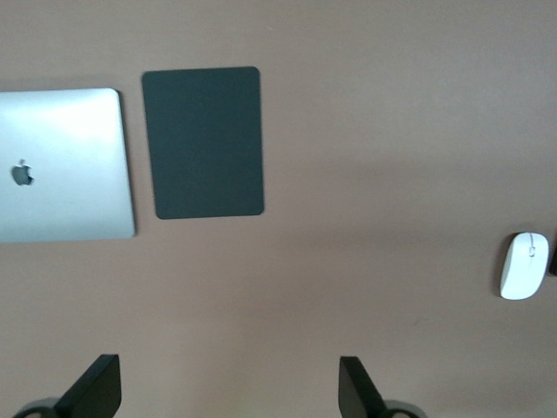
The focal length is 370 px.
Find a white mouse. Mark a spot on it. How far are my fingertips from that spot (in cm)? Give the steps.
Where the fingertips would meet: at (229, 375), depth: about 16.4 cm
White mouse: at (523, 273), depth: about 57.6 cm
Forward = object depth - fingertip depth = 57.6 - 16.4 = 41.2 cm
Right of the fingertips: about 43.4 cm
Down from the fingertips: about -0.2 cm
Distance = sqrt(forward^2 + right^2 + down^2) = sqrt(41.2^2 + 43.4^2 + (-0.2)^2) = 59.8 cm
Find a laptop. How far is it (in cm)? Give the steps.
Pixel: (35, 167)
Edges: (33, 92), (38, 240)
Apparent span = sqrt((38 - 33)^2 + (240 - 92)^2) = 148 px
Actual span: about 21.2 cm
Distance from the camera = focal length * actual span / apparent span = 370 * 21.2 / 148 = 53.0 cm
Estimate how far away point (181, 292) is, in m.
0.595
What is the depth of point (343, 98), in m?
0.522
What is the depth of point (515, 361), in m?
0.648
